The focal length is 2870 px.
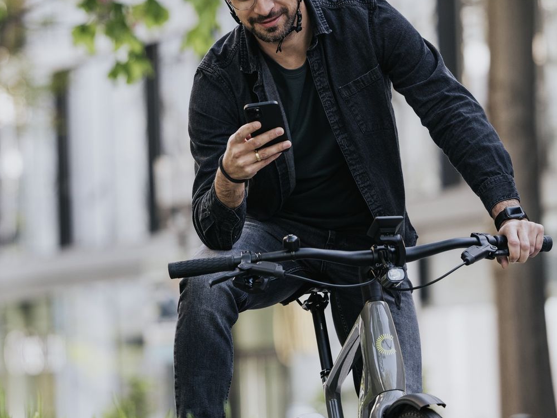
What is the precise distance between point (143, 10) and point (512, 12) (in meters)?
6.46

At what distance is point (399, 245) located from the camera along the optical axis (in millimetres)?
7101

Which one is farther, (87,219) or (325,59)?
(87,219)

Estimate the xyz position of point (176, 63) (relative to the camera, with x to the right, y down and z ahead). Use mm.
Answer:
(-1794, -2545, 50310)

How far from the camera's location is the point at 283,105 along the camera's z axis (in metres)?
7.95

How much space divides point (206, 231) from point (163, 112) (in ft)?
145

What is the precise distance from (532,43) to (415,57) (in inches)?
622

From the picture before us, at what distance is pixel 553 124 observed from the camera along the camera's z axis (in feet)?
117

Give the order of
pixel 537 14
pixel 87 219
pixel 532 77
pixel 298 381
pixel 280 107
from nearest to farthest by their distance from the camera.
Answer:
pixel 280 107 < pixel 532 77 < pixel 537 14 < pixel 298 381 < pixel 87 219

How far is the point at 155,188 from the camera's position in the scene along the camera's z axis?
51.8 m

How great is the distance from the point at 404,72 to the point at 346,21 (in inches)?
8.4

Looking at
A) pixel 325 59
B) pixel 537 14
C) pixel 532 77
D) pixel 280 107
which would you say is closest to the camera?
pixel 280 107

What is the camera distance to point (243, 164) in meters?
6.86

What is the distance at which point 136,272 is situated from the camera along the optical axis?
5328cm

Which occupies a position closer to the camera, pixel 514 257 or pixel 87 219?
pixel 514 257

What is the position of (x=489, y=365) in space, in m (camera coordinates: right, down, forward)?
(2.86, 2.12, 39.03)

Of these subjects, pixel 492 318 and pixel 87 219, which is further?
pixel 87 219

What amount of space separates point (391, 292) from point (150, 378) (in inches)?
1830

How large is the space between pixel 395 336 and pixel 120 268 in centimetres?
4700

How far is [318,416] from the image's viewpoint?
857cm

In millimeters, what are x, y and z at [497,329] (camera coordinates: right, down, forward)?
(1785, 987, 23468)

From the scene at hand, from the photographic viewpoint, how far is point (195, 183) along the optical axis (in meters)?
7.77

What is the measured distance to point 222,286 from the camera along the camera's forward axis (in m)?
7.64
